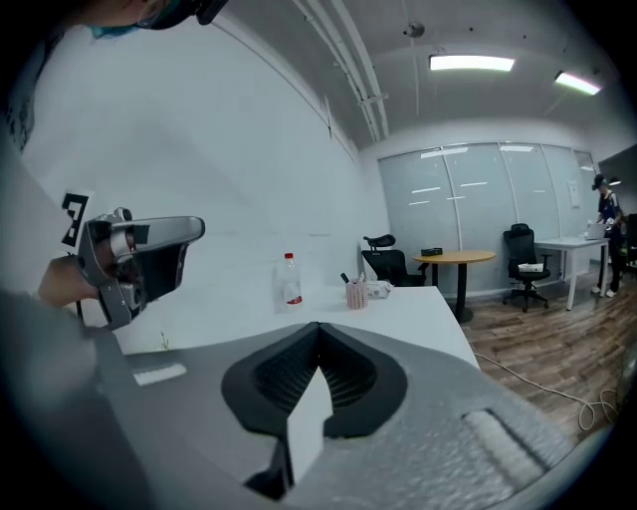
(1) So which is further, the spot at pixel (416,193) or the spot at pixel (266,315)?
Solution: spot at pixel (416,193)
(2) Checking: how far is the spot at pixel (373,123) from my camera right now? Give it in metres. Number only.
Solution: 1.67
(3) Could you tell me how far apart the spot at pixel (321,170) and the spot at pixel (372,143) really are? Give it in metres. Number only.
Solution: 1.92
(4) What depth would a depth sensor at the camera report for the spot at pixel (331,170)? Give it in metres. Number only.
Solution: 1.16
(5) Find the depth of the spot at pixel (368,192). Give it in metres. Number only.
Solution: 2.29
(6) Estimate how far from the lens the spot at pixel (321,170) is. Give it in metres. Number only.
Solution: 1.01
